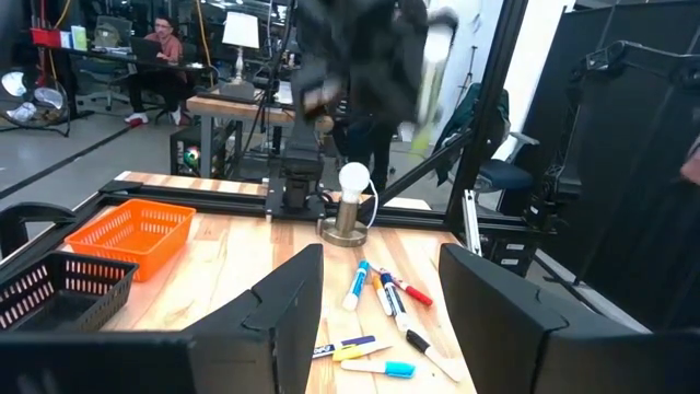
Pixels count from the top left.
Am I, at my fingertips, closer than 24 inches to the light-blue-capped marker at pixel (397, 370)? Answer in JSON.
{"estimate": true}

